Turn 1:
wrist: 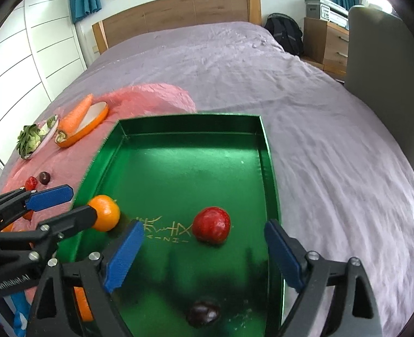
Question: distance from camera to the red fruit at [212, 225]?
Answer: 12.9 centimeters

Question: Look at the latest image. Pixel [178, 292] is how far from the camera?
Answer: 11.5 centimeters

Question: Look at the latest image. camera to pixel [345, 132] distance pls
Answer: 21.8 centimeters

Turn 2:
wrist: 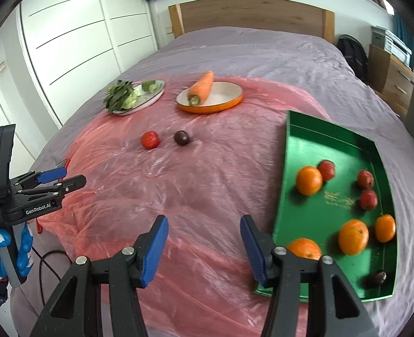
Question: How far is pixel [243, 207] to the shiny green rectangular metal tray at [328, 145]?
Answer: 21.6 centimeters

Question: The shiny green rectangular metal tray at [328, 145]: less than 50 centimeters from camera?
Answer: yes

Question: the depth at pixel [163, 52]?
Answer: 95.2 centimeters

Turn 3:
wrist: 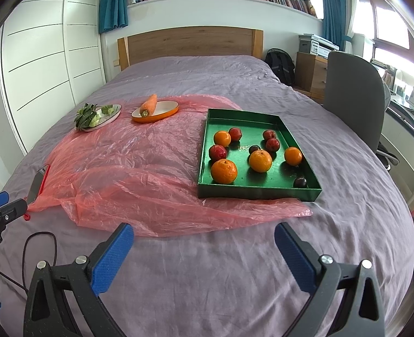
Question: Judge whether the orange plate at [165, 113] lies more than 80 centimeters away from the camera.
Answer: no

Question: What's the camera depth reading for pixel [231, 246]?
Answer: 20.0 centimeters

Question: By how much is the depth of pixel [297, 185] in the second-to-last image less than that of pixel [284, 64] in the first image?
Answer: 27.0 centimeters

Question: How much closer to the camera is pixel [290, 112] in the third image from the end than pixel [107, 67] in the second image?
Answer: 71.7 centimeters

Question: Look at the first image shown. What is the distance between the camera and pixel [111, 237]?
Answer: 14.8 centimeters

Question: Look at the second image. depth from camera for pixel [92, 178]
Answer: 26.7 centimeters

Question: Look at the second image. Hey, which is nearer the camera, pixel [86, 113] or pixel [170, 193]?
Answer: pixel [170, 193]

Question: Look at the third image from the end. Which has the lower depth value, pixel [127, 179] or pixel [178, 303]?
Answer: pixel [178, 303]

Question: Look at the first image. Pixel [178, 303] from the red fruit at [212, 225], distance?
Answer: 7.9 centimeters

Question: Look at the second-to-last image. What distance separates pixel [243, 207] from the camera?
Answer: 19.4 centimeters

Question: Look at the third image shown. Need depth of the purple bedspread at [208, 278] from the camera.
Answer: 16.9 centimeters

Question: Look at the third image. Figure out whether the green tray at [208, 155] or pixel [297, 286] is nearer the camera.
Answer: pixel [297, 286]

